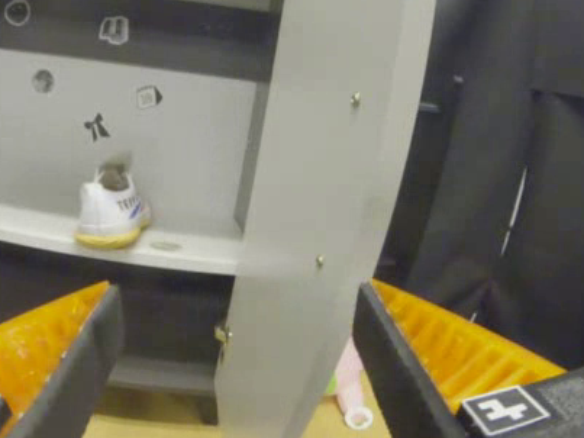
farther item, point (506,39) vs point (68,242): point (506,39)
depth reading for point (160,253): 20.1 inches
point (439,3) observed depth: 37.4 inches
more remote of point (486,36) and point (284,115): point (486,36)
